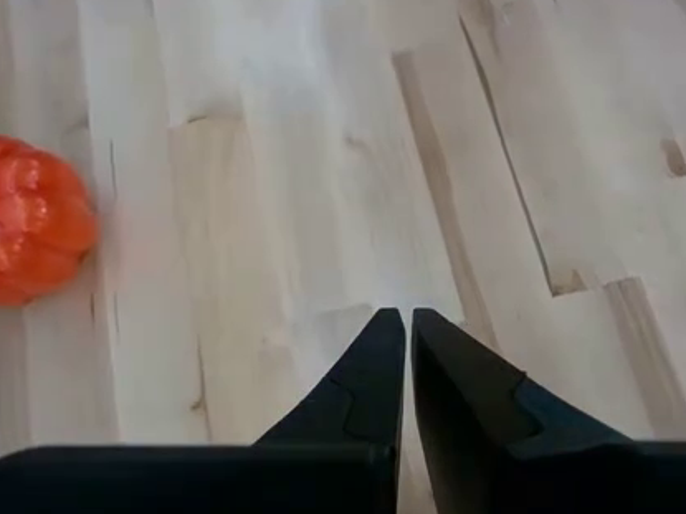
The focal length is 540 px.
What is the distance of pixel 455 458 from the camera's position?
0.251 ft

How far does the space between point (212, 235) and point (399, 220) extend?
0.098m

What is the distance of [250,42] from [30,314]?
0.192 m

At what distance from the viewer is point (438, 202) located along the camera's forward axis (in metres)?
0.279

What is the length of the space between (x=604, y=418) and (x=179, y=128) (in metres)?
0.265

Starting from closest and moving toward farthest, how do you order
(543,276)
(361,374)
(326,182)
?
(361,374)
(543,276)
(326,182)

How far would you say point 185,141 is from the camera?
30.5 cm

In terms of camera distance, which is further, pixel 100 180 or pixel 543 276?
pixel 100 180

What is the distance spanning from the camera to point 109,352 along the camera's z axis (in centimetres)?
28.1

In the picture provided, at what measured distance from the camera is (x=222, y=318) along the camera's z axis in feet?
0.912

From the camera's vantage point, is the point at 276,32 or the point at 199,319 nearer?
the point at 199,319

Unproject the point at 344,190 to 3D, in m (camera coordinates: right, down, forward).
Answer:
(0.001, -0.035, 0.287)

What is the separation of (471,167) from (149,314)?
183 mm

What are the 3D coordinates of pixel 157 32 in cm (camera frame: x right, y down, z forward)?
(-11.0, -13.4, 32.6)

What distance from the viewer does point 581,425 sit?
0.205 feet

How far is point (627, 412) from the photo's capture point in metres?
0.244

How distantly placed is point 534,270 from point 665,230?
0.224 feet

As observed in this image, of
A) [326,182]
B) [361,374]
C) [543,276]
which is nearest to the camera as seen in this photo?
[361,374]

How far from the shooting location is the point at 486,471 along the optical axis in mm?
64

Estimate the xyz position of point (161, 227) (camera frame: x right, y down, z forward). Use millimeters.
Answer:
(-97, -16, 294)

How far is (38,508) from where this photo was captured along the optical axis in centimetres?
3.7

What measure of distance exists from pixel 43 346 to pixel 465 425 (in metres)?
0.275

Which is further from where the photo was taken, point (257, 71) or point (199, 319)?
point (257, 71)
